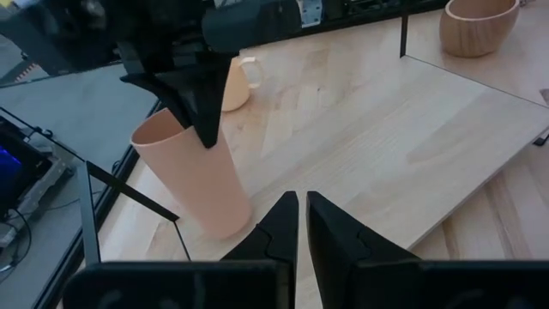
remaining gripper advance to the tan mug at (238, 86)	410 mm
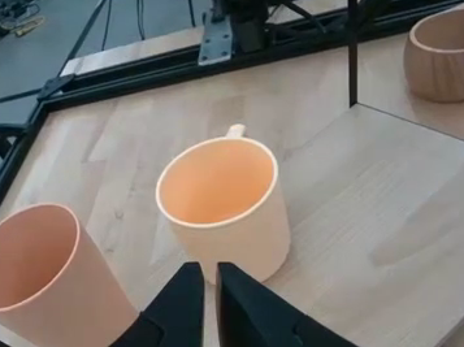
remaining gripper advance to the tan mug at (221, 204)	229 mm
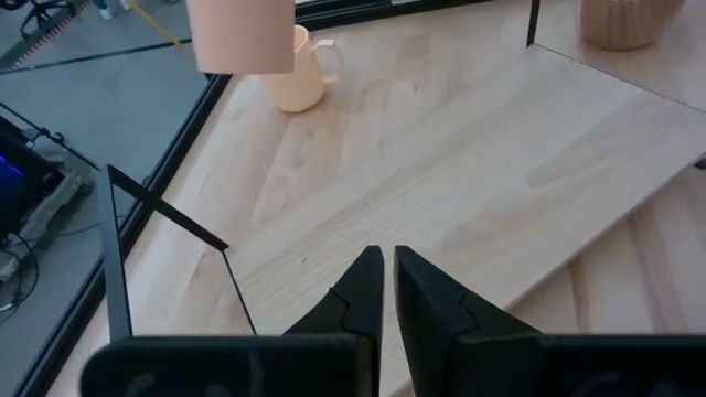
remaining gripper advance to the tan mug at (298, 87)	404 mm
